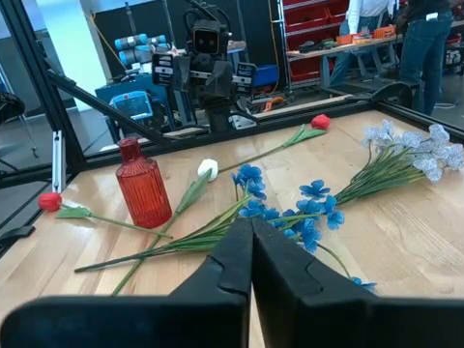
Which way is the green stem at pixel (333, 254) from the fingertips, left or right, and how far in inches? Digits only. Count right as positive. Answer: 4.3
How much reach is still needed along the approach axis to get level with the green stem at pixel (333, 254) in inches? Digits only. Answer: 7.2
Should the arm shift up or down, in the image from its camera, to be aimed at the green stem at pixel (333, 254)? Answer: down
